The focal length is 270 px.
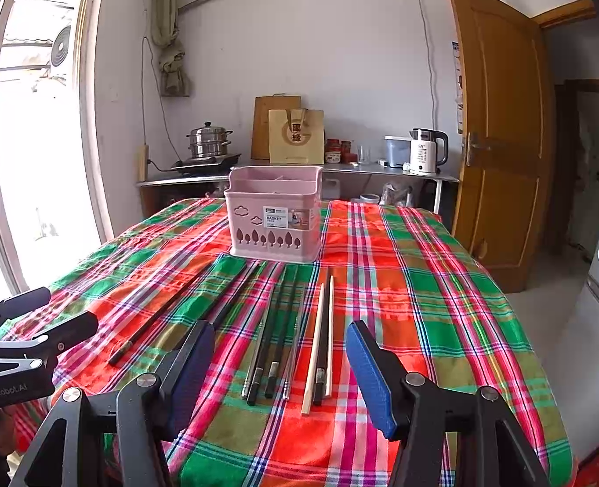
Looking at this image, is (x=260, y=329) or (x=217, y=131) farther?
(x=217, y=131)

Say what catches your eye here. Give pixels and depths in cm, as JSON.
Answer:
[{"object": "basket", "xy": [274, 214], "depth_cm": 41.2}, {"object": "steel steamer pot", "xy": [210, 141], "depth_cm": 148.9}, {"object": "white kettle", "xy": [425, 152], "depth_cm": 120.8}]

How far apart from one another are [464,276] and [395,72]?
64.61 inches

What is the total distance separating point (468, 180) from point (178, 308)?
1476mm

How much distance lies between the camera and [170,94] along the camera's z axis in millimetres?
1586

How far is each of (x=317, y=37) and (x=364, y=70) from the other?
38.7 cm

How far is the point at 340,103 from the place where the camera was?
62.66 inches

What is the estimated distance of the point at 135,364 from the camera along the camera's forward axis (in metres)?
0.22

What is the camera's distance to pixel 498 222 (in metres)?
1.31

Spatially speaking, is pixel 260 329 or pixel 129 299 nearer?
pixel 260 329

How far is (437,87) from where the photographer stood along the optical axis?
4.685 feet

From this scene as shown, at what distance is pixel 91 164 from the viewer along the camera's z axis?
1.14 meters

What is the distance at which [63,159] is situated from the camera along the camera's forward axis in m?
1.15

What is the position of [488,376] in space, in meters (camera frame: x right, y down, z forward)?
(0.194, 0.128, 0.199)

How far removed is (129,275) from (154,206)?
143.9 cm

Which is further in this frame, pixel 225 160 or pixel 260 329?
pixel 225 160

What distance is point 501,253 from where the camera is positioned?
1.39 metres

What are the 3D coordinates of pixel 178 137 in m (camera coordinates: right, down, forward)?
(-0.893, -0.811, 1.786)
